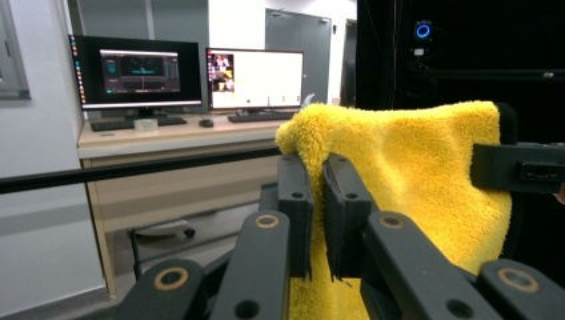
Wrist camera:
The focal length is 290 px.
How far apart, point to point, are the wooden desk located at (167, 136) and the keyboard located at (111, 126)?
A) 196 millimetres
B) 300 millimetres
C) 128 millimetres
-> B
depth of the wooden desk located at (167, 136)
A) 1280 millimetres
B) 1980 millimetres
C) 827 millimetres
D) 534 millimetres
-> A
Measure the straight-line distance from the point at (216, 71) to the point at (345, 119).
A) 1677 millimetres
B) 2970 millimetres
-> A
